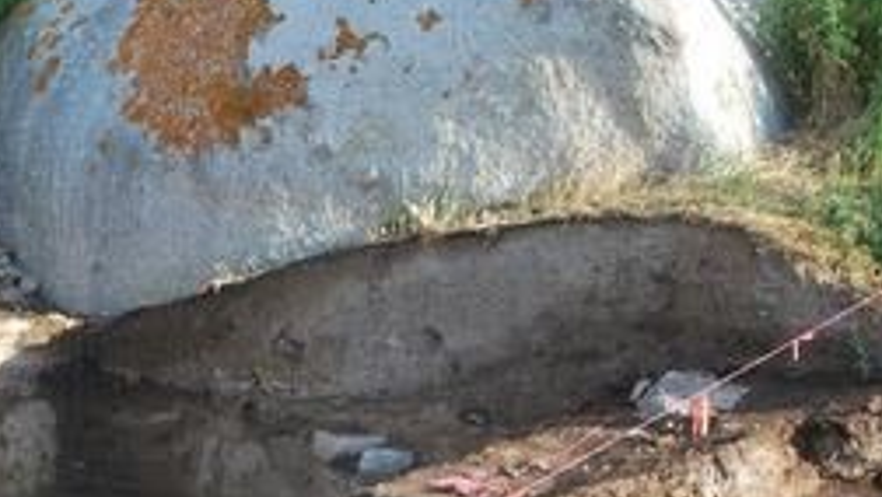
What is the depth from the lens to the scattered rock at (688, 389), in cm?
513.3
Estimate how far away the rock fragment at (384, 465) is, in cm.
561.5
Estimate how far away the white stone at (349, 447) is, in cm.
574.6
